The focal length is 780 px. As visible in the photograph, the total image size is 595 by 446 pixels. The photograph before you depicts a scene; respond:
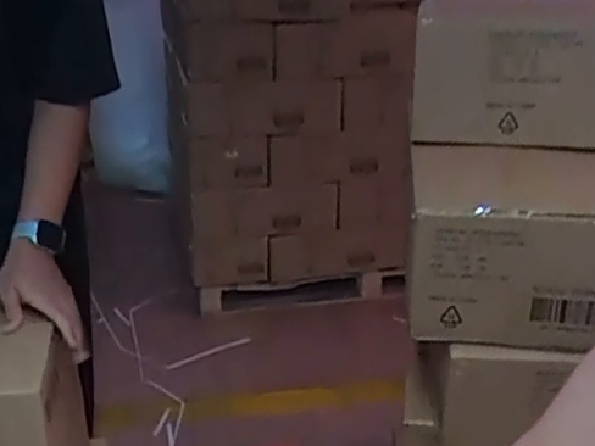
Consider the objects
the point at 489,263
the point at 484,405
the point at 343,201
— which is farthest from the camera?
the point at 343,201

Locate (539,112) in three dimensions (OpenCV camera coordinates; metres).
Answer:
(0.315, -0.144, 1.019)

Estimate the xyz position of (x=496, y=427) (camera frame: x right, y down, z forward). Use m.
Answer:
(0.249, 0.255, 0.974)

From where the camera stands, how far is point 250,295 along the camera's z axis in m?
2.720

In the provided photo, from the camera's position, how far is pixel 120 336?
274.0cm

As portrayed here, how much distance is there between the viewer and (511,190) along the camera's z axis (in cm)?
106.1

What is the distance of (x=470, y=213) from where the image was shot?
2.831 ft

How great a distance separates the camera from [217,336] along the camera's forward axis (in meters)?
2.561

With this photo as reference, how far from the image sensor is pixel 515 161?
1058 mm

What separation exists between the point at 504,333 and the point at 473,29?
1.470 ft

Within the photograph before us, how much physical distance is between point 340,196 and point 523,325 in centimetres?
166.8

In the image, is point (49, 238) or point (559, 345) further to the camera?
point (49, 238)

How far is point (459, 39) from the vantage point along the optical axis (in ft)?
3.596

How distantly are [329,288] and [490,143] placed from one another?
1.731 m

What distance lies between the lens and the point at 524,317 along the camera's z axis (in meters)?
0.917

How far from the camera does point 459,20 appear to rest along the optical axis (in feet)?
3.591

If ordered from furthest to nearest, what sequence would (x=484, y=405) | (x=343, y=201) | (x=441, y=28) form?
(x=343, y=201) → (x=441, y=28) → (x=484, y=405)

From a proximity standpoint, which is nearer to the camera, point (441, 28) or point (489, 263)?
point (489, 263)

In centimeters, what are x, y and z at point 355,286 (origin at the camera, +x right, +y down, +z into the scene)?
(20.7, 22.9, 278.0)

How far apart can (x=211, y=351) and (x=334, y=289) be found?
499 millimetres

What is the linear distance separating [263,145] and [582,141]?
140.3 cm

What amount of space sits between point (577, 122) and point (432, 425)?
448mm

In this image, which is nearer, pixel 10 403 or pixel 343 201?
pixel 10 403
